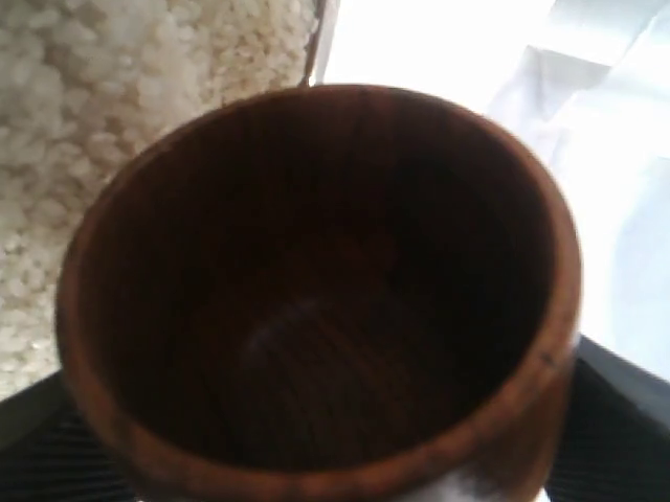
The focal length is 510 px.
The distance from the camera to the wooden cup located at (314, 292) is 0.131 metres.
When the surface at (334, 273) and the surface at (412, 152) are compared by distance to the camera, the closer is the surface at (412, 152).
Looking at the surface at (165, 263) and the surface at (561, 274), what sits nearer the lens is the surface at (561, 274).
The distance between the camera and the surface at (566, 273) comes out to 0.076 metres.
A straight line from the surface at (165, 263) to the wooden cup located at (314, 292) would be 0.040 metres long.
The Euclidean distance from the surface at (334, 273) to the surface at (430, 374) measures 0.034 metres.
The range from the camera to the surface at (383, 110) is 0.106 metres.
